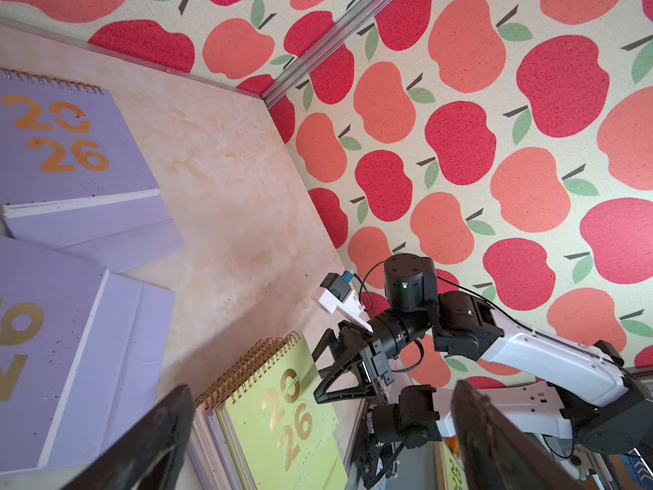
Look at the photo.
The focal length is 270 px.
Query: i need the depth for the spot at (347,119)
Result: approximately 74.8 cm
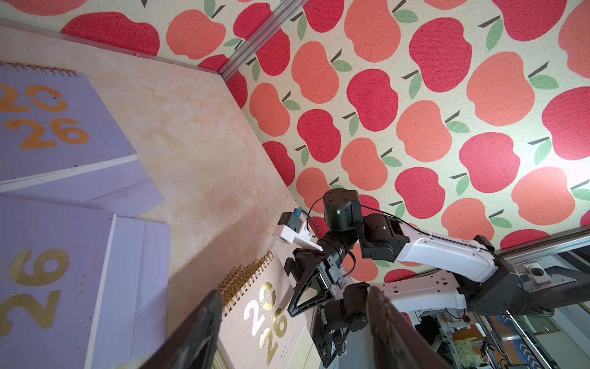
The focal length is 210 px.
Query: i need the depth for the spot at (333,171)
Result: approximately 77.7 cm
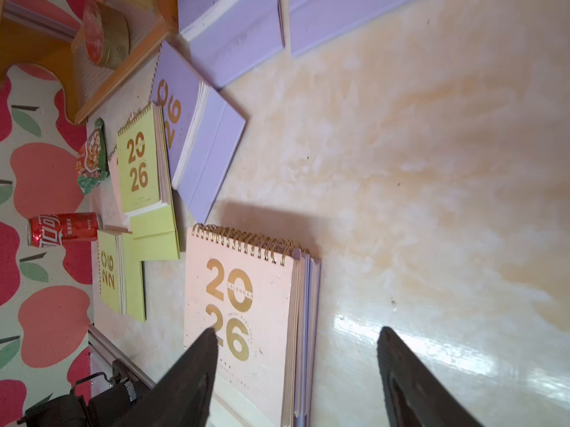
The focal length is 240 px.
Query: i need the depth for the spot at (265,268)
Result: approximately 19.4 cm
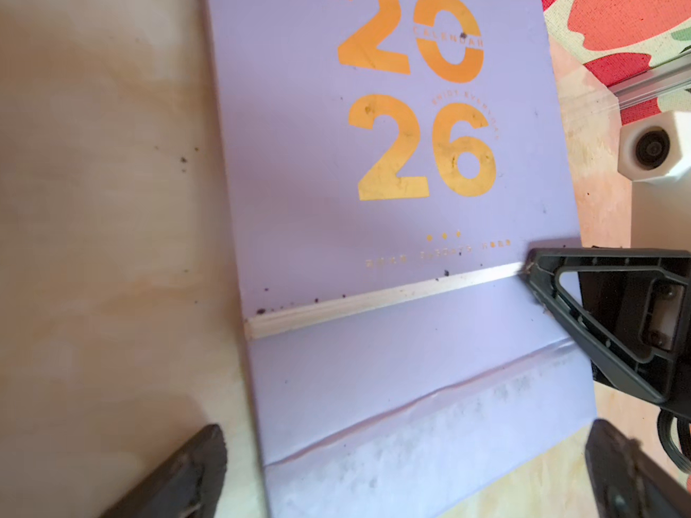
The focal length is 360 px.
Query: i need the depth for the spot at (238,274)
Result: approximately 10.6 cm
